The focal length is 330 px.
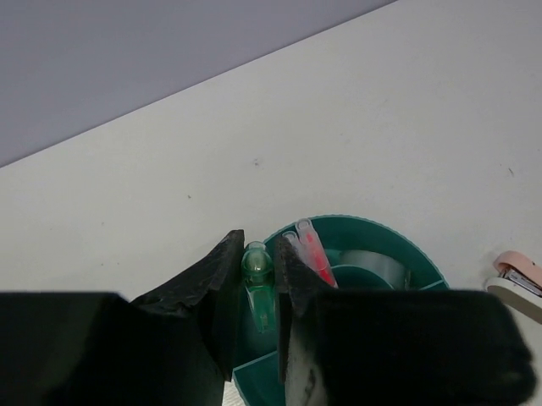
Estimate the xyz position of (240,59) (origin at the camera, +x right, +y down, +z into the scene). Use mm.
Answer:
(-39, -191, 432)

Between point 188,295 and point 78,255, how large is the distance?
302 mm

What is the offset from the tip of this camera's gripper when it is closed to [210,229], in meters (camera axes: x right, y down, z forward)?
(-0.055, 0.007, 0.186)

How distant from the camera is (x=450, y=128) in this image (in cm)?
38.7

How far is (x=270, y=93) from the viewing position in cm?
41.6

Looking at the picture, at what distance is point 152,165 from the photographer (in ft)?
1.218

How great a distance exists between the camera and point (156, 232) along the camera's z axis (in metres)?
0.336

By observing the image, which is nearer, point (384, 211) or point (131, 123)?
point (384, 211)

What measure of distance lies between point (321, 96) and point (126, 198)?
0.259m

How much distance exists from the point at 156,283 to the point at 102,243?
73 mm

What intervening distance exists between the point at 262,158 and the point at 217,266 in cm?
28.0

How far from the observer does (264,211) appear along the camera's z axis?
34.4 cm

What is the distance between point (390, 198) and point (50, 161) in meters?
0.381

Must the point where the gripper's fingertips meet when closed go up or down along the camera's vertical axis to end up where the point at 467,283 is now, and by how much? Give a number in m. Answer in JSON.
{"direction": "down", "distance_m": 0.056}

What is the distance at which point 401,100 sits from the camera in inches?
16.06

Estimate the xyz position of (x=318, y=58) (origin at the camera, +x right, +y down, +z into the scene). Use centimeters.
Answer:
(6.4, -19.7, 44.2)

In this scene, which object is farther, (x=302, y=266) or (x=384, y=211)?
(x=384, y=211)

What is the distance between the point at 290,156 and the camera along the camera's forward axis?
37.4cm

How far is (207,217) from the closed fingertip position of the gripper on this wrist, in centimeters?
20.1

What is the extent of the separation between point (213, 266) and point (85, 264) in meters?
0.275

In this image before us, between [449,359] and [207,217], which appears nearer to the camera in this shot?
[449,359]

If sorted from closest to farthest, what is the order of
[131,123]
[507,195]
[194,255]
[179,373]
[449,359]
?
1. [449,359]
2. [179,373]
3. [194,255]
4. [507,195]
5. [131,123]

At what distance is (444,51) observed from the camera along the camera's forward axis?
445 mm

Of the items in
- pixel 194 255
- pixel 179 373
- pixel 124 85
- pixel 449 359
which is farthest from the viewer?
pixel 124 85

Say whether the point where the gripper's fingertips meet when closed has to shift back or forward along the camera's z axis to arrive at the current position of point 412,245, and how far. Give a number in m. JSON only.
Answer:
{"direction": "forward", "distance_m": 0.077}

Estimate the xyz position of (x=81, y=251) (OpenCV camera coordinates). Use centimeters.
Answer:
(-18.8, 4.5, 32.8)

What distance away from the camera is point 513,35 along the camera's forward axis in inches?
17.93
